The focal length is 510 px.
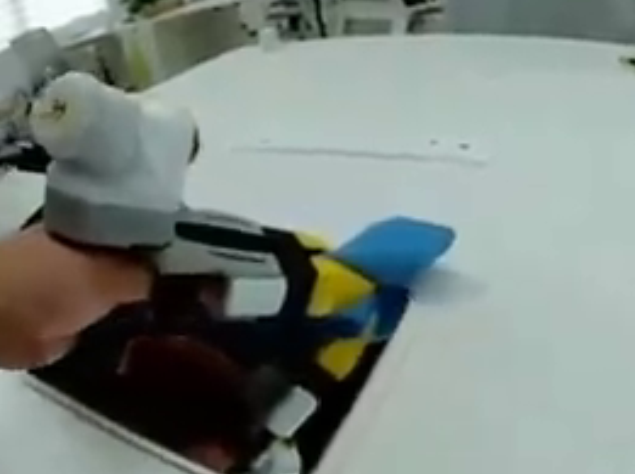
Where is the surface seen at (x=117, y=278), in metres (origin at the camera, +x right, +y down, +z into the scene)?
(-0.092, 0.018, 0.224)

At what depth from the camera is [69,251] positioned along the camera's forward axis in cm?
21.5

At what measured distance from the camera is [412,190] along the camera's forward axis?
43.0 centimetres

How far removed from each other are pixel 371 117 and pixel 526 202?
0.873ft

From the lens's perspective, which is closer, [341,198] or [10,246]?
[10,246]

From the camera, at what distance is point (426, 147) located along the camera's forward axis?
19.80 inches

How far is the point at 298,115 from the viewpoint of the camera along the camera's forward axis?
0.66 meters

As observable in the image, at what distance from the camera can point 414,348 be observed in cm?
27.5

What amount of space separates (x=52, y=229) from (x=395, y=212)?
0.863ft

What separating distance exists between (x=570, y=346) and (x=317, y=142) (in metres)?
0.37

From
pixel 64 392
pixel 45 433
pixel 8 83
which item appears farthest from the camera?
pixel 8 83

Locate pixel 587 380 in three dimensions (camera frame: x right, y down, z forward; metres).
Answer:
(0.140, 0.071, 0.231)

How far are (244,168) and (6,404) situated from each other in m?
0.34

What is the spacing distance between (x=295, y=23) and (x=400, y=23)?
2897 millimetres

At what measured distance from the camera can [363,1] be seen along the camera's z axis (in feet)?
7.20

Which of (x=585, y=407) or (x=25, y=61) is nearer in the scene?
(x=585, y=407)

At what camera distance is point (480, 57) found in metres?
0.79

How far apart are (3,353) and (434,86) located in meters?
0.63

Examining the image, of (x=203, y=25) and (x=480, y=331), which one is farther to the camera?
(x=203, y=25)

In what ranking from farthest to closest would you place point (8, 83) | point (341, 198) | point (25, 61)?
point (8, 83) > point (25, 61) > point (341, 198)

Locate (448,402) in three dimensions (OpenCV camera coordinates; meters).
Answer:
(0.066, 0.081, 0.239)

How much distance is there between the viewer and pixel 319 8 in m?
3.80

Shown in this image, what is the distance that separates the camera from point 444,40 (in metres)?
0.95
